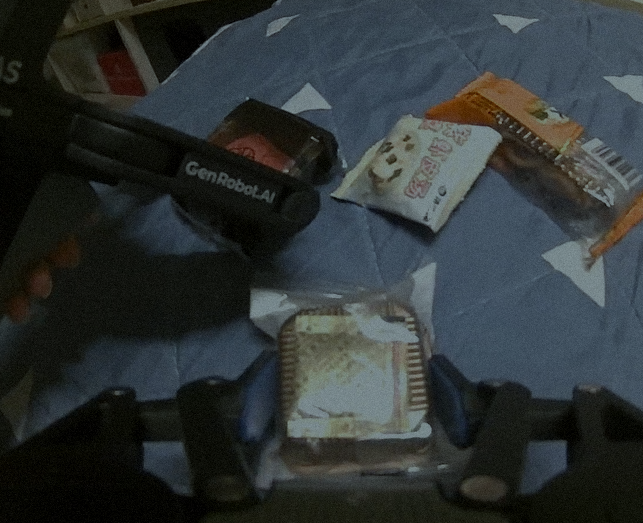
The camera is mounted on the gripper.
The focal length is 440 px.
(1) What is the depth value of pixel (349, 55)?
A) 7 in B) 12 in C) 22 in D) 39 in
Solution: B)
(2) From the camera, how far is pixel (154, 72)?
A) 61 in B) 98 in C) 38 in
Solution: C)
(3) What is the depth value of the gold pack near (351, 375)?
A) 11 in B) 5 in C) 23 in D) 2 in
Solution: B)
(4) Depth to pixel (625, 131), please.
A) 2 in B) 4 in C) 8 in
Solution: C)
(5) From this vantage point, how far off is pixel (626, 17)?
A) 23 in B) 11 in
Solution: B)
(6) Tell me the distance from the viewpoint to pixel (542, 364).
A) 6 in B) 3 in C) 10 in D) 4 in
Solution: A)
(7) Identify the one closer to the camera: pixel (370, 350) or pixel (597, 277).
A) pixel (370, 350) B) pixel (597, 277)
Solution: A)
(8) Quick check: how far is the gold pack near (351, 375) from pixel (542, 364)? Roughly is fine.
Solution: 3 in
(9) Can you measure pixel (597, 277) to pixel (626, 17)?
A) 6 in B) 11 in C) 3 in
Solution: B)
